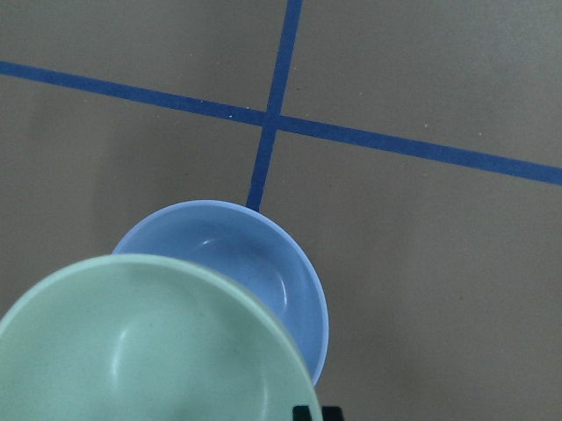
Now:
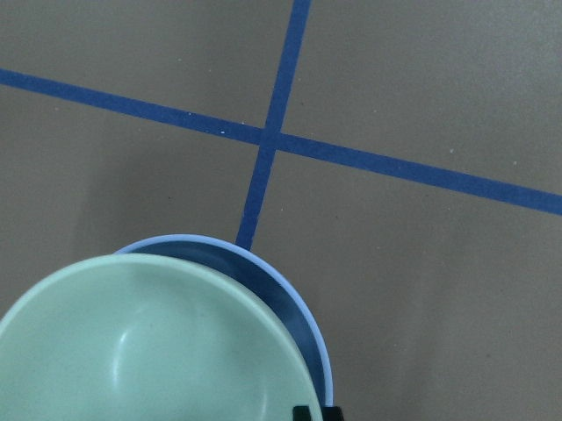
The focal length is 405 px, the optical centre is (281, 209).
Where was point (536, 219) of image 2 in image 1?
[499, 181]
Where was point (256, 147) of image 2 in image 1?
[260, 128]
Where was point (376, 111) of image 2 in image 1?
[361, 94]
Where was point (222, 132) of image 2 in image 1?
[230, 116]
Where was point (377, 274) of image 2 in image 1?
[365, 232]
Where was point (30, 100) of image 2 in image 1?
[61, 94]
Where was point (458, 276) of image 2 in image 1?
[434, 232]
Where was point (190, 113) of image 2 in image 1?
[201, 101]
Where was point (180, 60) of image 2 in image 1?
[191, 55]
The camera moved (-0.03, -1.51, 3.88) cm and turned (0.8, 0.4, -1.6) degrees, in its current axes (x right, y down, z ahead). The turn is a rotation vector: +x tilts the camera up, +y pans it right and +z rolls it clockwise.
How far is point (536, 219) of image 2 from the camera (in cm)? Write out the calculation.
Match in image 1: (499, 181)
Lens distortion: small
With the camera's turn undone = (499, 181) rotated by (-0.8, -0.4, 1.6) degrees = (496, 193)
Parallax in x = 496 − 536 = -40 px
Pixels from centre = 496 − 281 = 215 px
Depth = (focal length × move right − pixels from centre × move ahead) / parallax = (405 × (-0.03) − 215 × 3.88) / (-40) = (-12.15 − 834.2) / (-40) = -846.35 / (-40) = 21.2 cm
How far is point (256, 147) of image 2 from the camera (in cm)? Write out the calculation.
Match in image 1: (260, 128)
Lens distortion: small
With the camera's turn undone = (260, 128) rotated by (-0.8, -0.4, 1.6) degrees = (259, 133)
Parallax in y = 133 − 147 = -14 px
Pixels from centre = 133 − 209 = -76 px
Depth = (focal length × move down − pixels from centre × move ahead) / parallax = (405 × (-1.51) − (-76) × 3.88) / (-14) = (-611.55 − (-294.88)) / (-14) = -316.67 / (-14) = 22.6 cm
